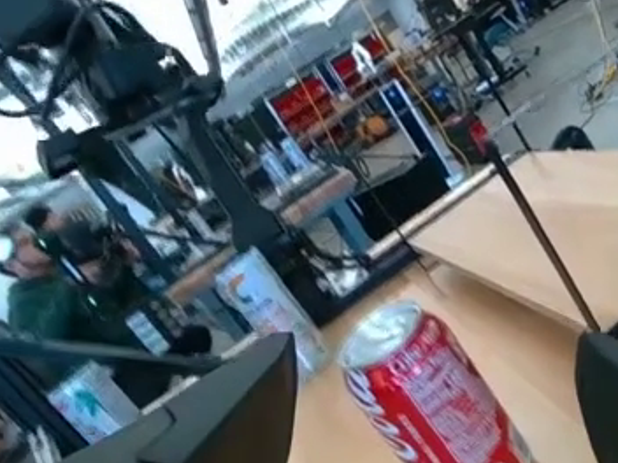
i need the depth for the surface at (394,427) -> ~0.9ft.
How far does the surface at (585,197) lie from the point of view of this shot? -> ~1.6ft.
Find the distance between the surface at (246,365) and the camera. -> ~0.3ft.
